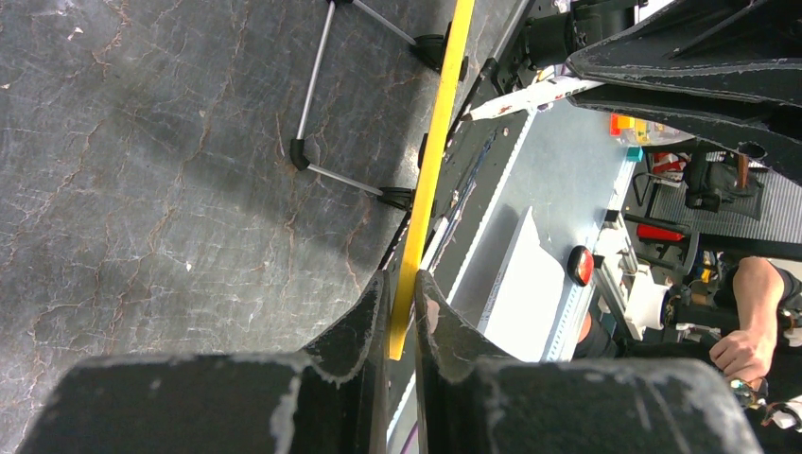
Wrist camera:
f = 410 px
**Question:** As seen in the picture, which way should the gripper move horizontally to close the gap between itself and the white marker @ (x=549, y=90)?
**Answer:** Right.

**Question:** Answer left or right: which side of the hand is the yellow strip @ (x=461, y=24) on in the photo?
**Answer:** Right.

